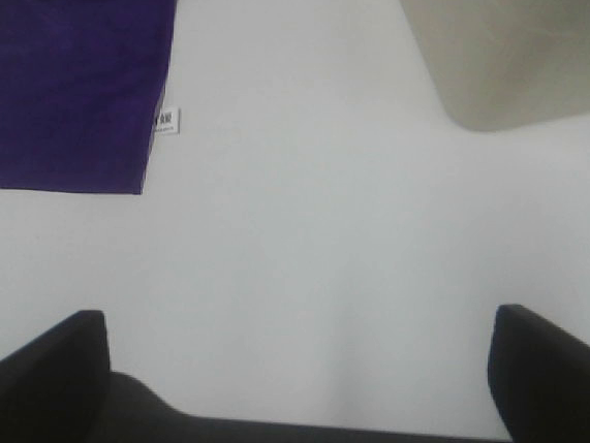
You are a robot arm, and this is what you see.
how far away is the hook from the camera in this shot No hook in view.
